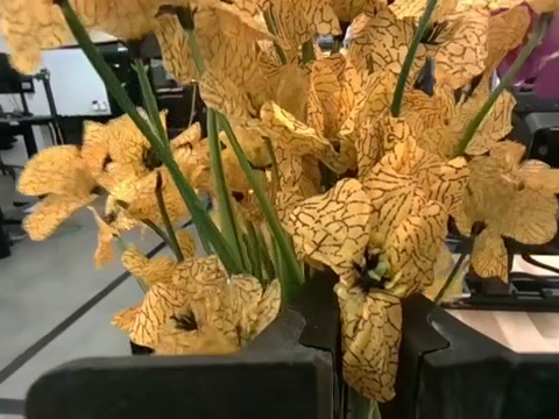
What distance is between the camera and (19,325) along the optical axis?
7.060 feet

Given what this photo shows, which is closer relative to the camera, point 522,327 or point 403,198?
point 403,198

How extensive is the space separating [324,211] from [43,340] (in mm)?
2340

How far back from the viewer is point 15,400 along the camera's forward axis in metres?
1.610

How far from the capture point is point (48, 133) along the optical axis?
14.627 ft

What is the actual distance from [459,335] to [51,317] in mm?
2566

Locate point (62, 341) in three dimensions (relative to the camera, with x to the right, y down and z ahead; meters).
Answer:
(-1.074, 0.659, 1.973)

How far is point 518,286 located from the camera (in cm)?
51.1

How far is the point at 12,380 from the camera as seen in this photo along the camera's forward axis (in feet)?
5.702

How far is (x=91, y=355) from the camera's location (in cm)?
185.2

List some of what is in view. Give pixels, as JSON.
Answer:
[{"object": "green stems", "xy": [294, 274]}]

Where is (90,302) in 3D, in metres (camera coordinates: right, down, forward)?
(-1.106, 0.546, 2.324)

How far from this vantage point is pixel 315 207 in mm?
82

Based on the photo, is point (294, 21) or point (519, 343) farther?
point (519, 343)

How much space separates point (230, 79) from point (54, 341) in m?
2.279

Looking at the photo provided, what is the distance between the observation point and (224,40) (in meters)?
0.109

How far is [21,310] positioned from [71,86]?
315.6cm

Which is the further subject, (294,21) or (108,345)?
(108,345)
